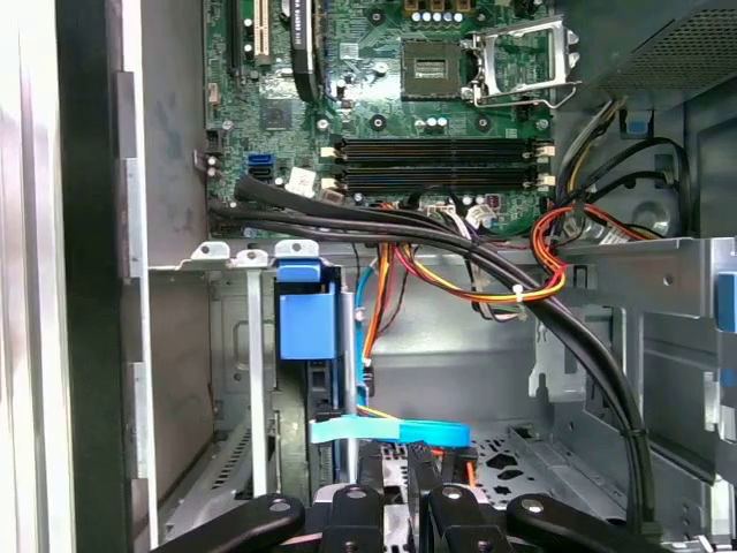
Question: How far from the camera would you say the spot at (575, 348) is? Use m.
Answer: 0.24

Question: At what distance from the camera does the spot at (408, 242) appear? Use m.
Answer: 0.26

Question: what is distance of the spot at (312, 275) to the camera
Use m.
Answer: 0.18

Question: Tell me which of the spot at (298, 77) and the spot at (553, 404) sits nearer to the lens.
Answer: spot at (298, 77)

